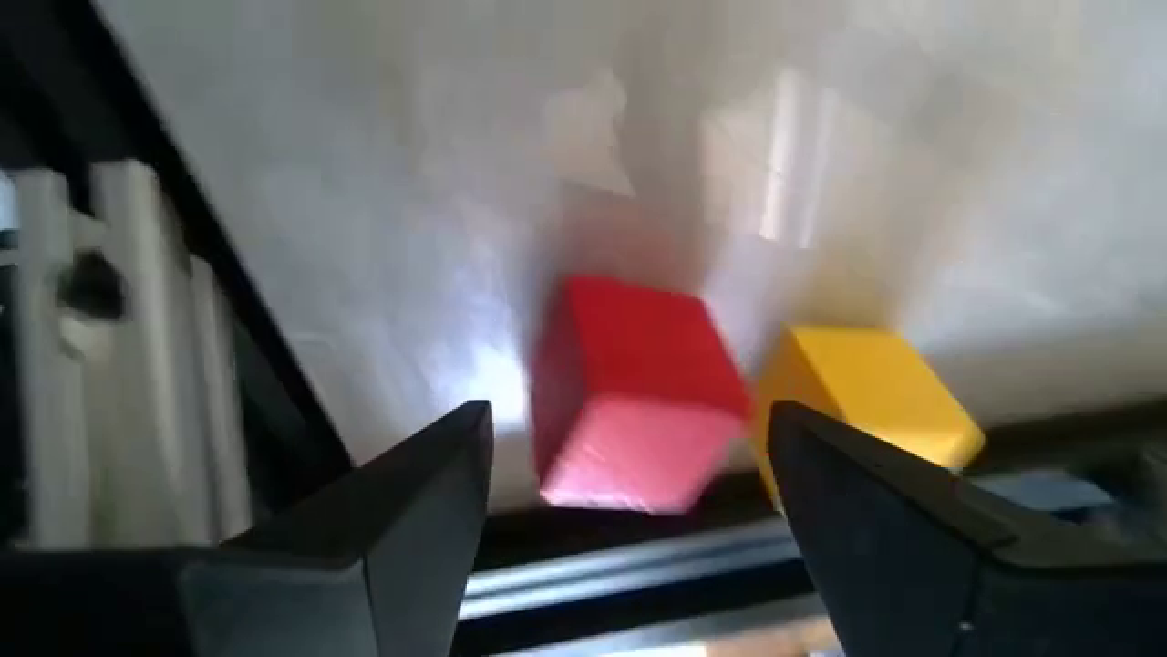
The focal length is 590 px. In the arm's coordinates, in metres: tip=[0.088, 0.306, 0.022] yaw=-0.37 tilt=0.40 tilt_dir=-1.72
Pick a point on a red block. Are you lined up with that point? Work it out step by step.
Red block: pixel (639, 389)
Going straight down, the gripper lands at: (636, 430)
Offset right in the image ≈ -0.001 m
Offset up in the image ≈ 0.014 m
Image right, in the arm's axes = (cos(yaw), sin(yaw)) = (cos(-0.37), sin(-0.37)) = (0.932, -0.362)
Image up, in the arm's axes = (-sin(yaw), cos(yaw)) = (0.362, 0.932)
Move = offset right × image right + offset up × image up = -0.001 × (0.932, -0.362) + 0.014 × (0.362, 0.932) = (0.004, 0.013) m
Target = tip + move = (0.088, 0.306) + (0.004, 0.013) = (0.092, 0.319) m
Distance to move = √(0.004² + 0.013²) = 0.014 m
Lined up (within 0.02 m)? 0.014 < 0.02, so yes
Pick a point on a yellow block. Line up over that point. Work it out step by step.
Yellow block: pixel (848, 371)
Going straight down, the gripper lands at: (636, 430)
Offset right in the image ≈ 0.048 m
Offset up in the image ≈ -0.004 m
Image right, in the arm's axes = (cos(yaw), sin(yaw)) = (cos(-0.37), sin(-0.37)) = (0.932, -0.362)
Image up, in the arm's axes = (-sin(yaw), cos(yaw)) = (0.362, 0.932)
Move = offset right × image right + offset up × image up = 0.048 × (0.932, -0.362) + (-0.004) × (0.362, 0.932) = (0.043, -0.021) m
Target = tip + move = (0.088, 0.306) + (0.043, -0.021) = (0.131, 0.285) m
Distance to move = √(0.043² + (-0.021)²) = 0.048 m
Lined up to begin with (within 0.02 m)? 0.048 ≥ 0.02, so no
